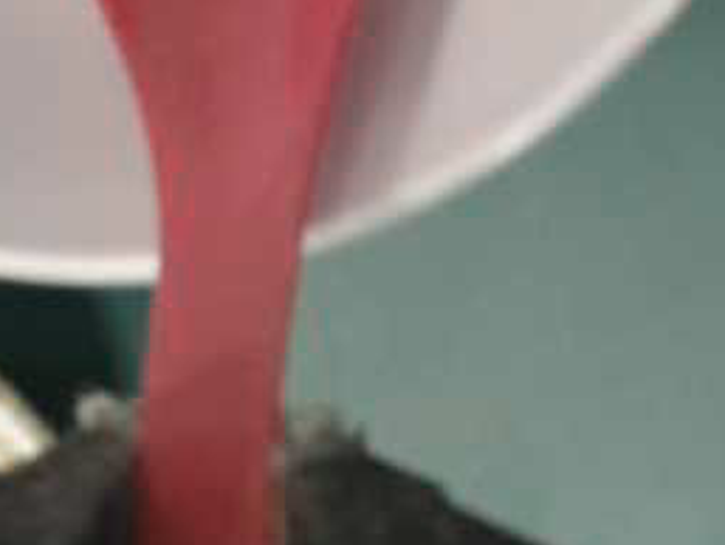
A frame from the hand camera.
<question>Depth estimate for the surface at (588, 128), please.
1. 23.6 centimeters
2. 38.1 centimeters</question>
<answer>1</answer>
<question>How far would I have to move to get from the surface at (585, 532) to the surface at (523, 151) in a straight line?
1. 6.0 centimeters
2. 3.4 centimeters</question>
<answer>1</answer>
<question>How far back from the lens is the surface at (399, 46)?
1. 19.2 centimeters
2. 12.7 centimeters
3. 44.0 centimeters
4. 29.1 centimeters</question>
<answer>1</answer>
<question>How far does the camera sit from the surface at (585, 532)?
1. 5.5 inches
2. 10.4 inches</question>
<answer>2</answer>
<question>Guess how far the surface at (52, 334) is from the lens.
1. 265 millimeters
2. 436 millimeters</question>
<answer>1</answer>
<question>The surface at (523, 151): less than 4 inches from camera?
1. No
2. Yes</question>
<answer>1</answer>
